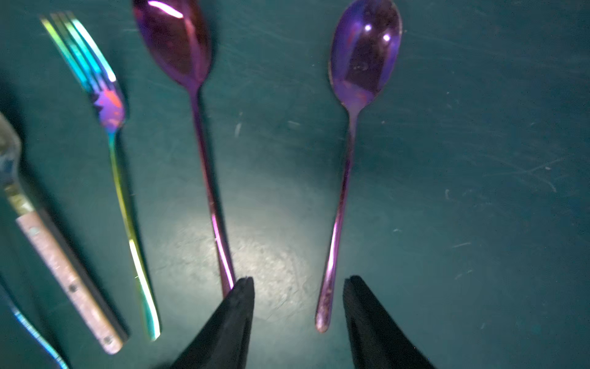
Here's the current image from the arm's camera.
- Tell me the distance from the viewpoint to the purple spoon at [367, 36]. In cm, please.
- The purple spoon at [367, 36] is at a depth of 11.2 cm.
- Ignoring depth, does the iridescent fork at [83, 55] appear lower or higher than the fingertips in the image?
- The iridescent fork at [83, 55] is higher in the image.
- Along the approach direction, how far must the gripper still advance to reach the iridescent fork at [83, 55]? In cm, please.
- In the gripper's forward direction, the gap from the tips to the iridescent fork at [83, 55] measures 8.6 cm.
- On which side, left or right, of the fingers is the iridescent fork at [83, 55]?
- To line up with the iridescent fork at [83, 55], the gripper must shift left.
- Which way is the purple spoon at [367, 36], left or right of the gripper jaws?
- The purple spoon at [367, 36] lies to the gripper's right.
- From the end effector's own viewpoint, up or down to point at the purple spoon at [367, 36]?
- In the camera picture, the vertical way to aim at the purple spoon at [367, 36] is up.
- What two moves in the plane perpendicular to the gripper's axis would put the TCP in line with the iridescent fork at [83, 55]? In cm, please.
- To center the iridescent fork at [83, 55] on the tool axis, the gripper moves 14.0 cm to the left and 9.3 cm up.
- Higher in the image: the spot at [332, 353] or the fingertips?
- In the image, the fingertips appear higher than the spot at [332, 353].
